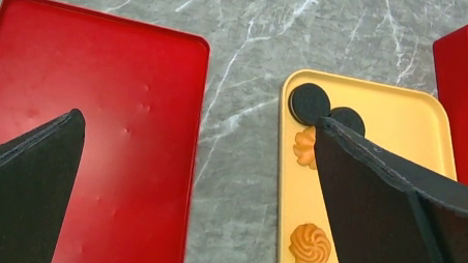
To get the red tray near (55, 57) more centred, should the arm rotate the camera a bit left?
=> Yes
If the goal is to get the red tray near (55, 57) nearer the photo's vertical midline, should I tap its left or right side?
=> Left
